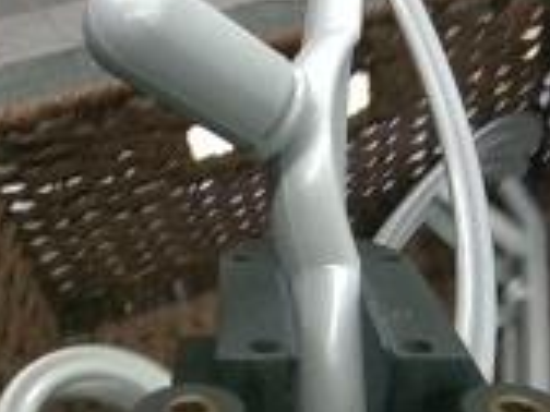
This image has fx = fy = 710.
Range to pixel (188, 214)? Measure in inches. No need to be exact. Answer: That's 13 inches.
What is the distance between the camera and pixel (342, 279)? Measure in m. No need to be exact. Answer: It's about 0.09 metres away.
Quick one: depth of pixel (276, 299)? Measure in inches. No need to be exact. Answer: 4 inches or so.
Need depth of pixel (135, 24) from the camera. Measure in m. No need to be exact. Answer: That's 0.08 metres.
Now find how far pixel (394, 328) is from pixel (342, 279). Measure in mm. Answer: My estimate is 12 millimetres.
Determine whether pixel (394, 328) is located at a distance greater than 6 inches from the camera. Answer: nope
